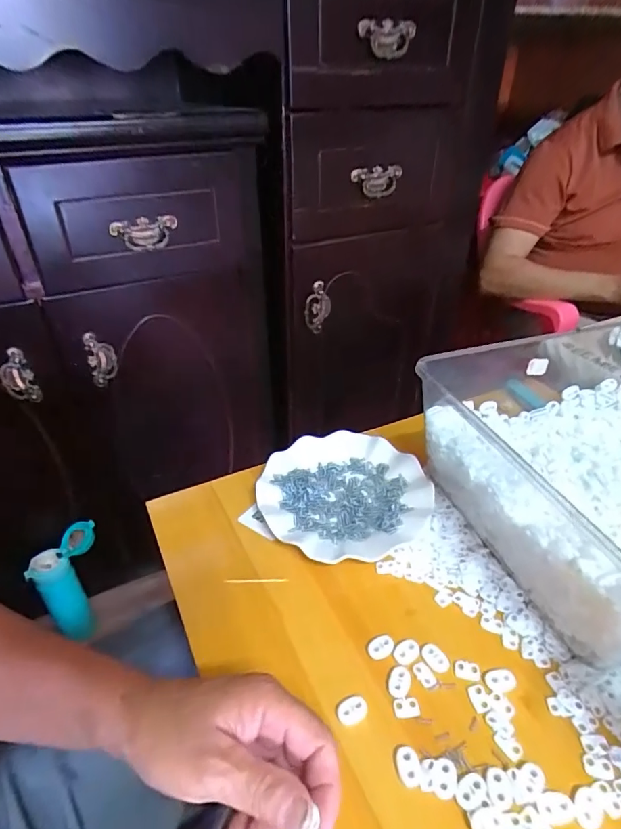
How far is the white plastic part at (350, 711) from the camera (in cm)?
35.1
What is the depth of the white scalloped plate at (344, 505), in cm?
52.0
